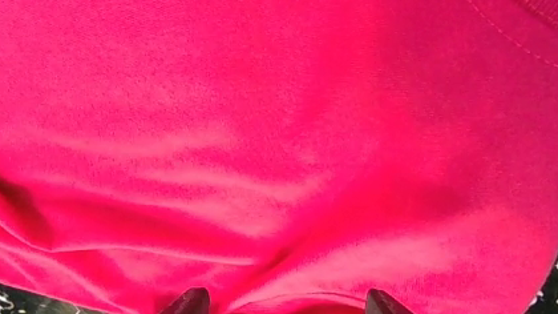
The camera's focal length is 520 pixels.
The pink cloth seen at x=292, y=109 sits 0.062 metres from the gripper's fingertips.
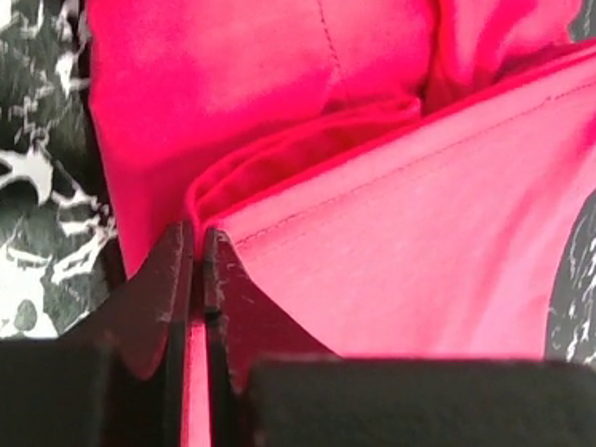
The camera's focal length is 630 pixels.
The pink cloth seen at x=342, y=77 sits 0.070 metres from the gripper's fingertips.
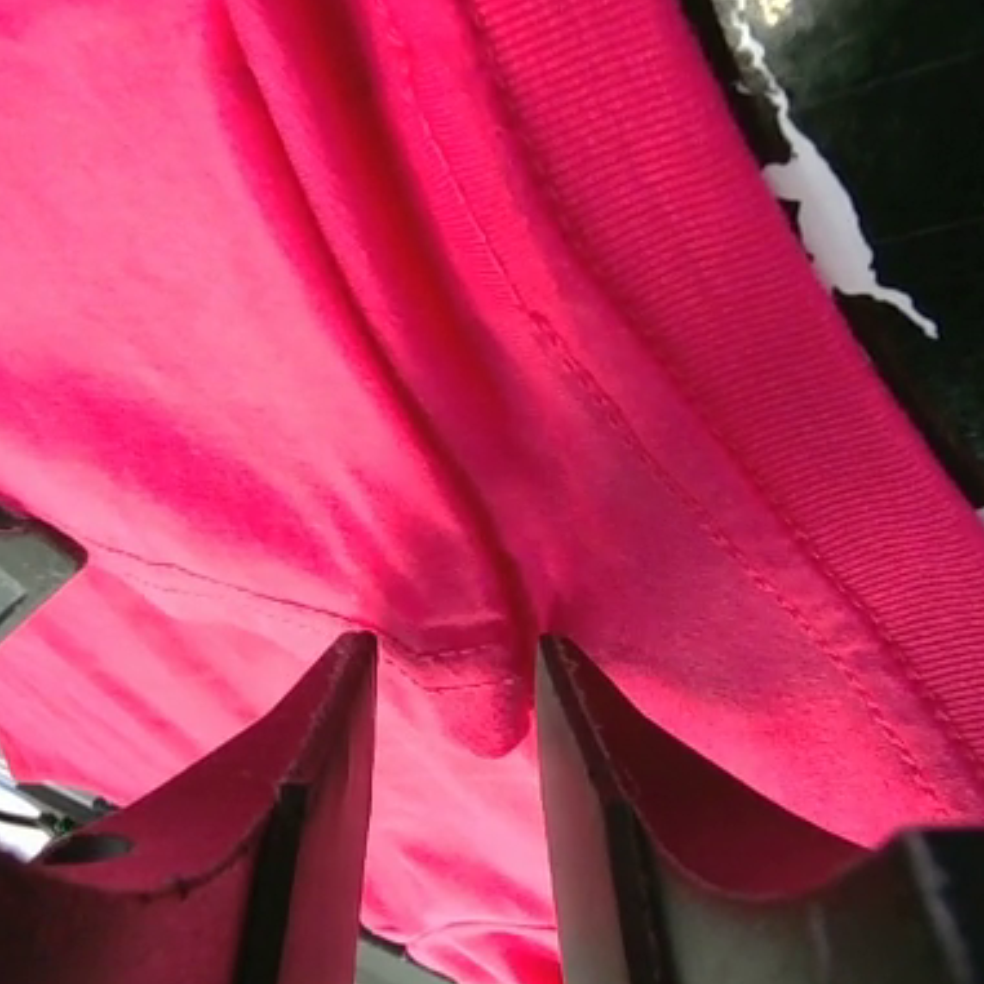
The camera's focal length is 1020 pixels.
The pink cloth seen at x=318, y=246 sits 0.063 metres from the gripper's fingertips.
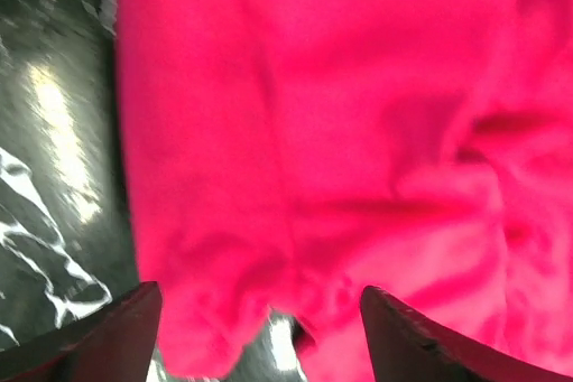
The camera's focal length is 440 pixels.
The pink cloth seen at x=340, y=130 sits 0.077 metres from the gripper's fingertips.
